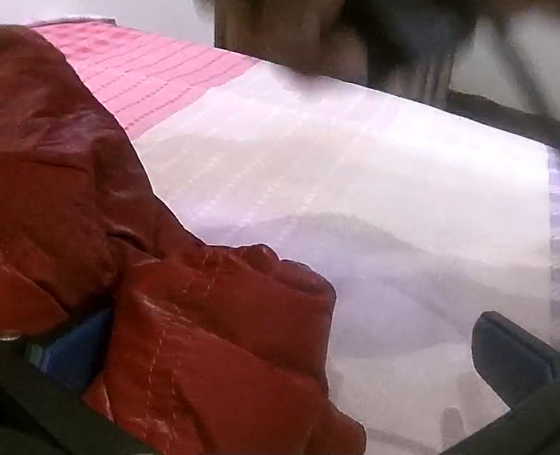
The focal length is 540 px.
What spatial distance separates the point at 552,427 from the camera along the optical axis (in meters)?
0.067

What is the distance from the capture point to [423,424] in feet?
0.758

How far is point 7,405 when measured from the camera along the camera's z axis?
7.8 cm

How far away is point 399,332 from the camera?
0.902 ft

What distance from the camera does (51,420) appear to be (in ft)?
0.234

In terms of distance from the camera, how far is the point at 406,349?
0.870 feet

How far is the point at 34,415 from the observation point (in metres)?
0.072

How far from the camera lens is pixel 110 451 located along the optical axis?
0.066m

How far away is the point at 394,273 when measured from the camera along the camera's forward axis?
0.311 meters
